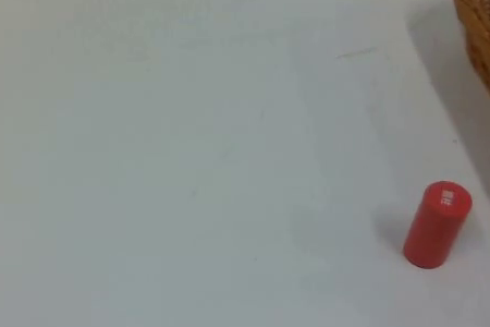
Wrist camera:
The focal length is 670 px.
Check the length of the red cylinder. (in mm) Around 64 mm.
